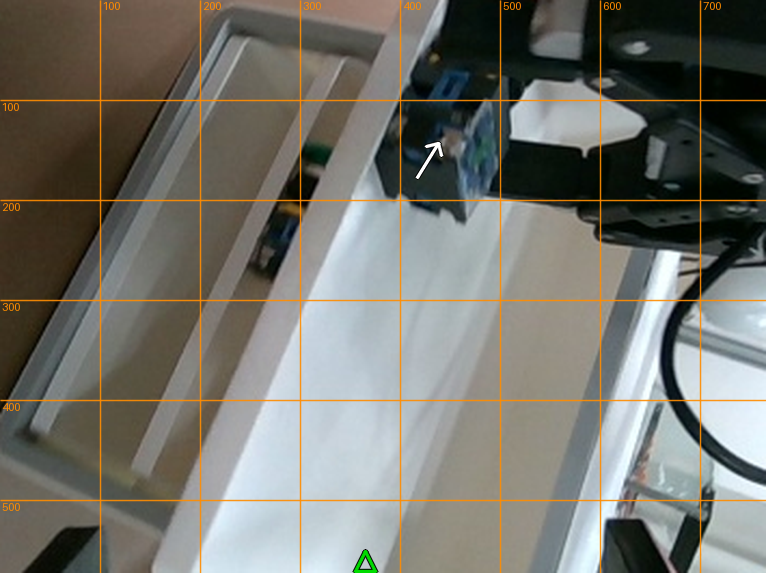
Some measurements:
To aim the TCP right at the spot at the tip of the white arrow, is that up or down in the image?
Up, in the camera frame.
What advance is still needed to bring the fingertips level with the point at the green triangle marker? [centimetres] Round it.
18 cm more.
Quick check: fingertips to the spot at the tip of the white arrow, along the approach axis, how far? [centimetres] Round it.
The spot at the tip of the white arrow is 8 cm ahead.
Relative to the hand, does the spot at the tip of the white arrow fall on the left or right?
Easy: right.
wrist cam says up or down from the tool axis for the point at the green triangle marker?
Direction: down.
